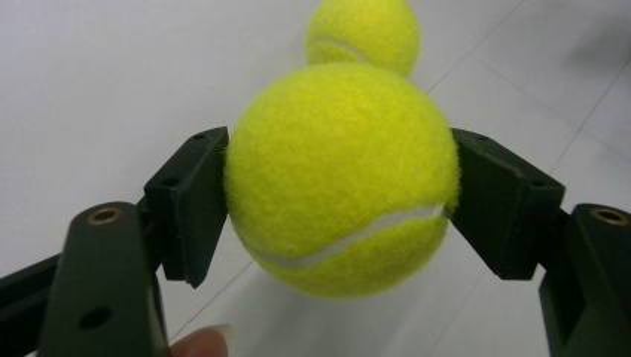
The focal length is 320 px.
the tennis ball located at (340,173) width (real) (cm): 6.5
